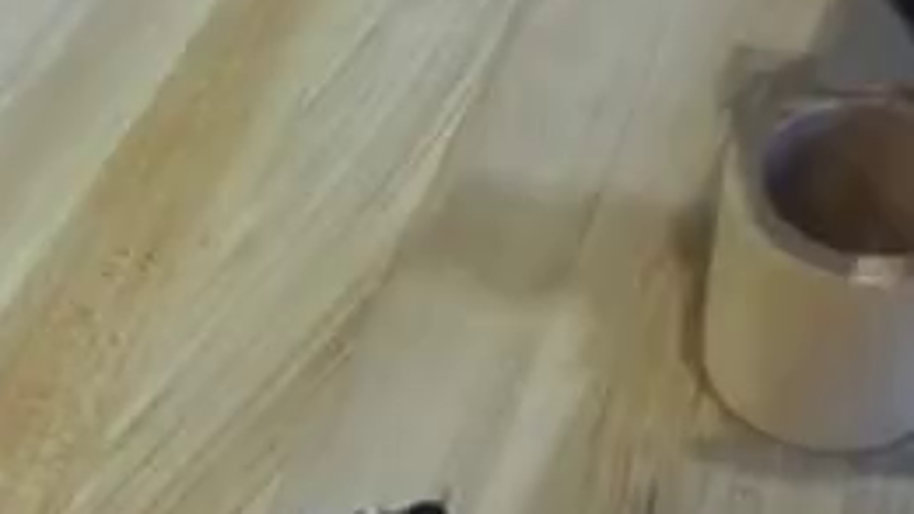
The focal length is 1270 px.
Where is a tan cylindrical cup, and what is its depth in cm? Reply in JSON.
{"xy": [842, 312], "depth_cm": 24.9}
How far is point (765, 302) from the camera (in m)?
0.260
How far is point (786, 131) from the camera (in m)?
0.266
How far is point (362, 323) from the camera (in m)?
0.318
